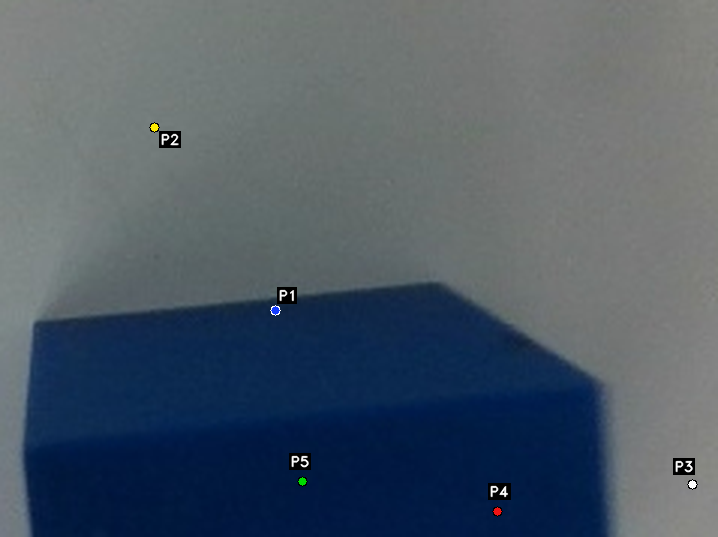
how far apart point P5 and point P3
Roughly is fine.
~9 cm

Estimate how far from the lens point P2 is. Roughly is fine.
~16 cm

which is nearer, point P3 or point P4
point P4

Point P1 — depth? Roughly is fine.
~16 cm

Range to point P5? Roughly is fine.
~11 cm

